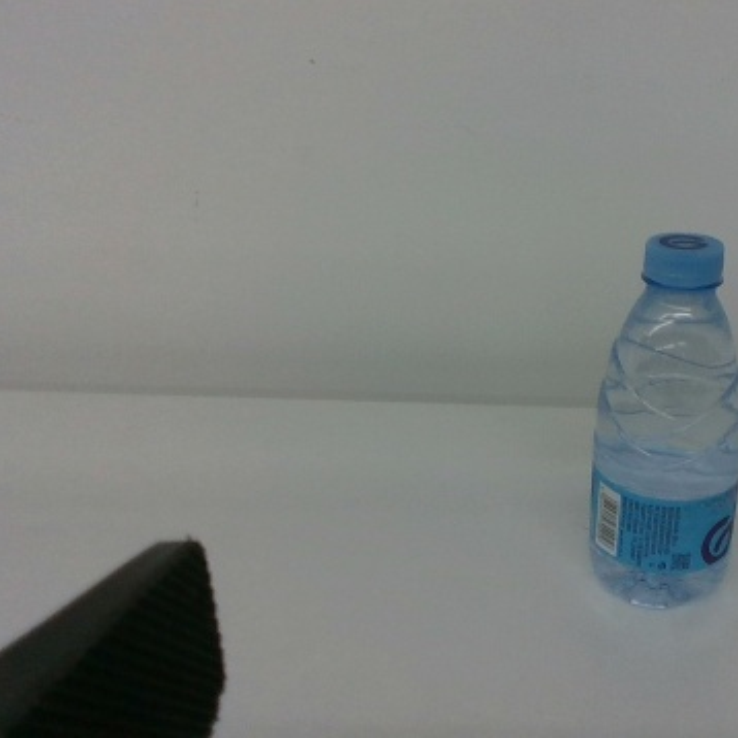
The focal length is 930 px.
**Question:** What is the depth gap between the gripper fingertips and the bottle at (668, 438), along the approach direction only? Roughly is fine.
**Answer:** The bottle at (668, 438): 9 inches.

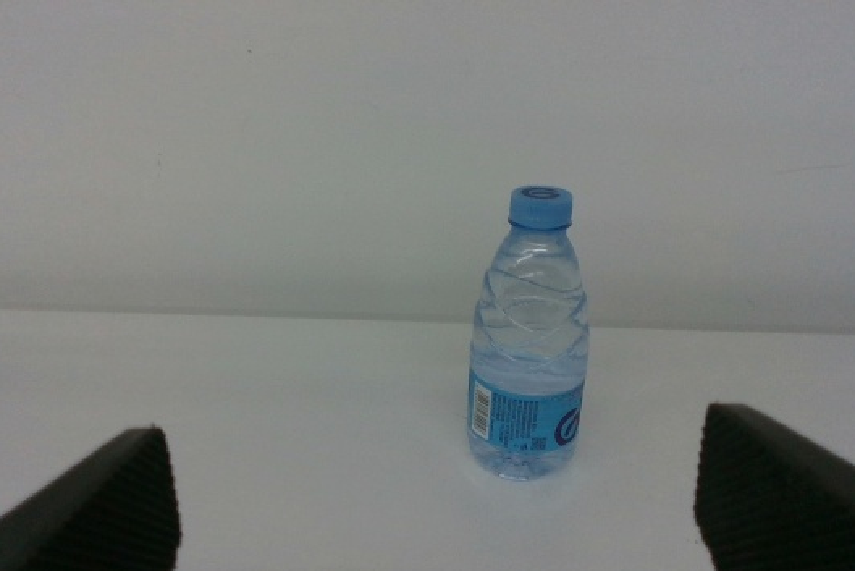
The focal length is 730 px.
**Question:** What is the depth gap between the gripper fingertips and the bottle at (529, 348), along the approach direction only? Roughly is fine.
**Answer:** The bottle at (529, 348): 9 inches.

